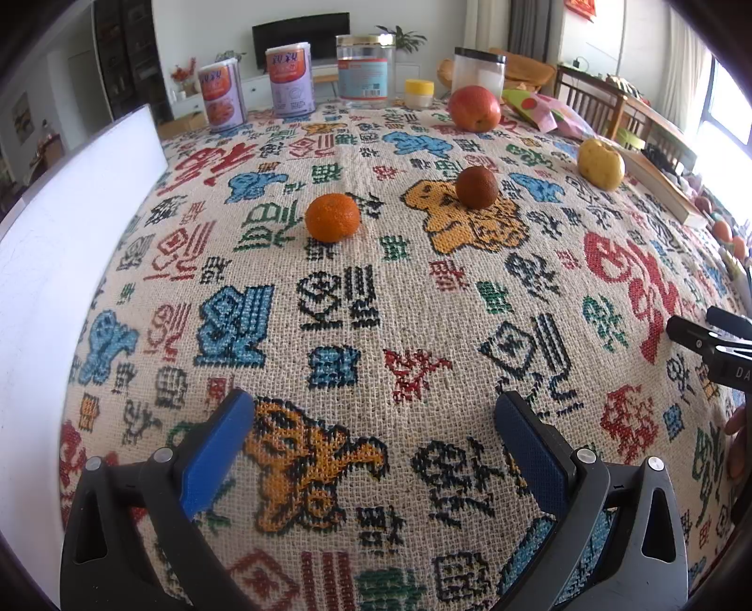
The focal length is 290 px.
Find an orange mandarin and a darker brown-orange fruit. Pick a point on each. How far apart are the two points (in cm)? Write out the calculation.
Orange mandarin: pixel (332, 218), depth ≈ 15.4 cm
Darker brown-orange fruit: pixel (476, 187), depth ≈ 17.7 cm
Difference in the image plane ≈ 9.9 cm
Depth difference = 17.7 − 15.4 = 2.3 cm
Straight-line distance = √(difference in the image plane² + depth difference²) = √(9.9² + 2.3²) = 10.2 cm
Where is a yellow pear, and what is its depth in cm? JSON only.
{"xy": [601, 164], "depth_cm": 21.9}
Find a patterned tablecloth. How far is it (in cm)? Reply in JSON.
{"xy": [376, 292], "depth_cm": 14.7}
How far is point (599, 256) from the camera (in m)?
0.17
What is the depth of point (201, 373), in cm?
12.0
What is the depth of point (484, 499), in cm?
8.7
